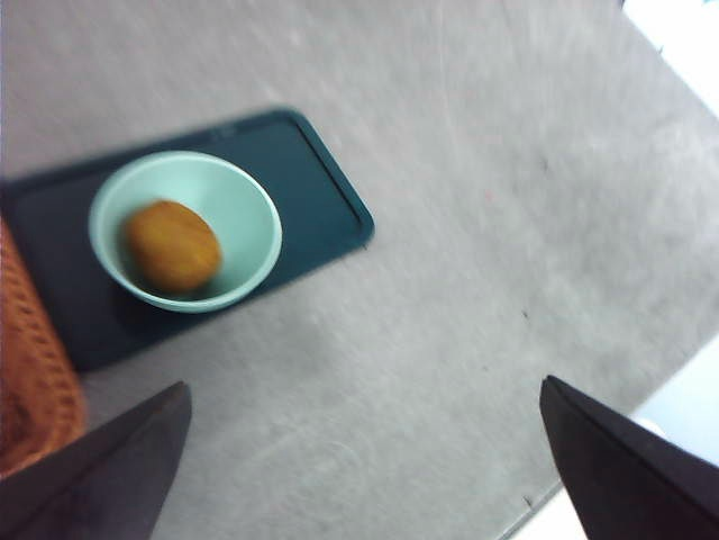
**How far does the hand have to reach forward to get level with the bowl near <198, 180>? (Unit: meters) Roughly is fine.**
0.29 meters.

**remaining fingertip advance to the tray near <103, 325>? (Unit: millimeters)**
220 millimeters.

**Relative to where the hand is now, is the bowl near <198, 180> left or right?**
Left.

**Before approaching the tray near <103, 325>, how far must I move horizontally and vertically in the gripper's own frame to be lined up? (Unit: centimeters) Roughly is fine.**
Left by 19 centimeters and down by 9 centimeters.

